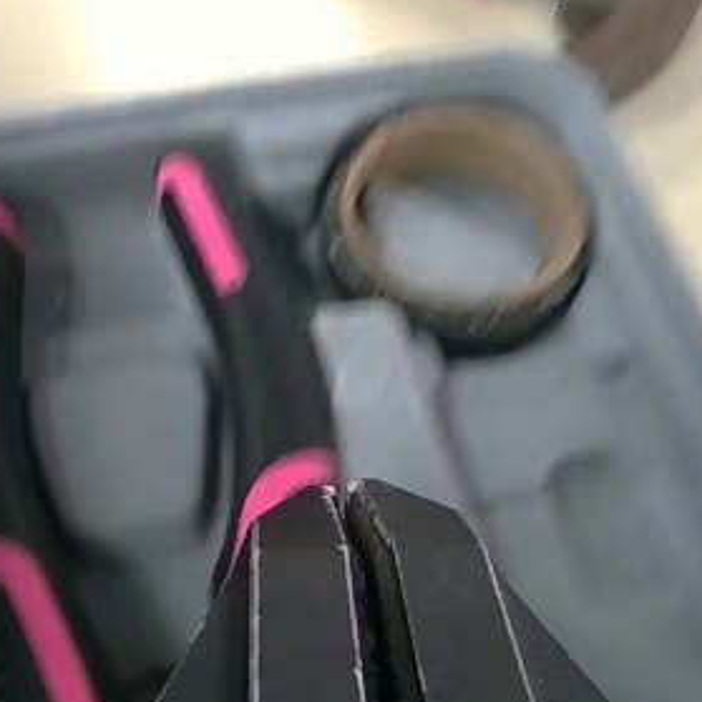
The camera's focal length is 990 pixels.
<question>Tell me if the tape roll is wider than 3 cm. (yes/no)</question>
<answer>yes</answer>
